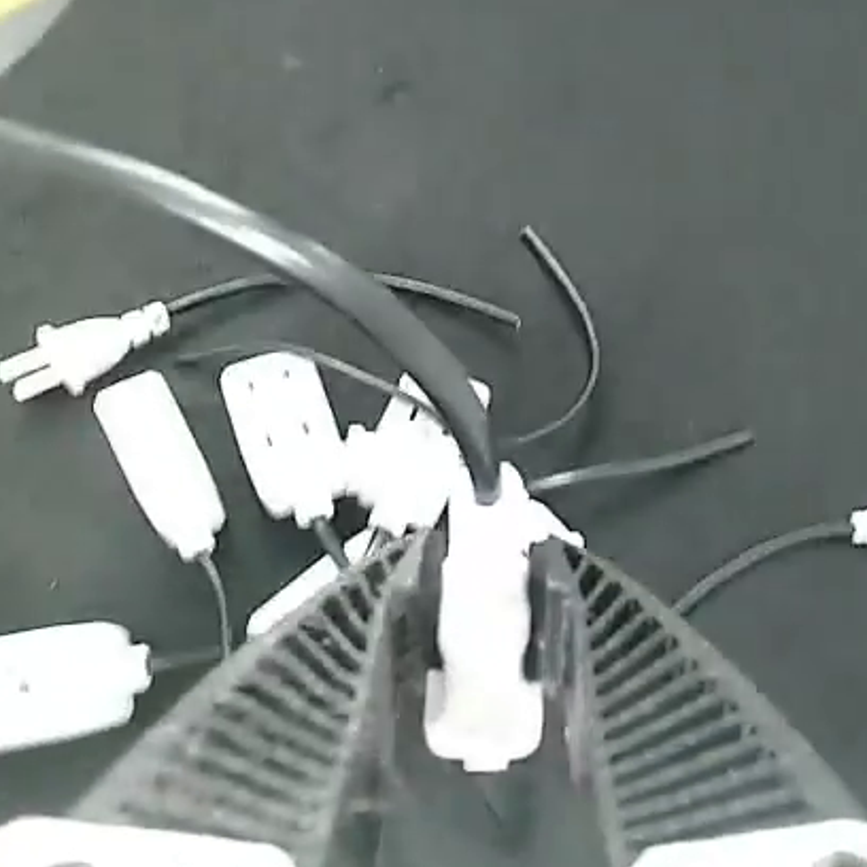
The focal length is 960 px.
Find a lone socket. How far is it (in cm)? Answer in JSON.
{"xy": [39, 687], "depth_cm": 27.8}
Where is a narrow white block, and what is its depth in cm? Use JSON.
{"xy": [156, 460], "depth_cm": 30.5}
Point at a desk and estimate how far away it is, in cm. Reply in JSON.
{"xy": [831, 166], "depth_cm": 38.2}
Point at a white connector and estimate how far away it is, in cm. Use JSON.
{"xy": [483, 674], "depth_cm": 12.9}
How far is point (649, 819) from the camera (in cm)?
8.3
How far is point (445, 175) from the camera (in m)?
0.361
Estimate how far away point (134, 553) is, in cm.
30.8
